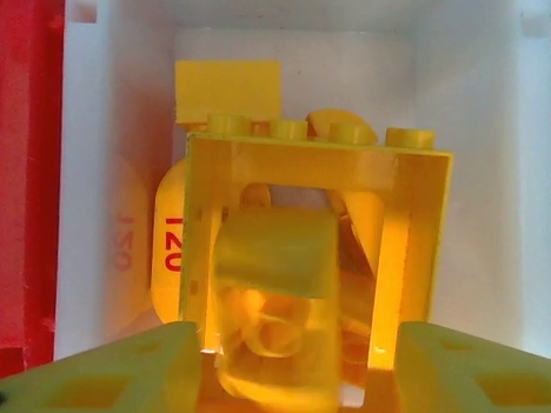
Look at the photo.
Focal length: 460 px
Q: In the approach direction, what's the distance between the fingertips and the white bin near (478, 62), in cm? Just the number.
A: 6.8
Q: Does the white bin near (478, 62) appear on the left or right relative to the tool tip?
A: right
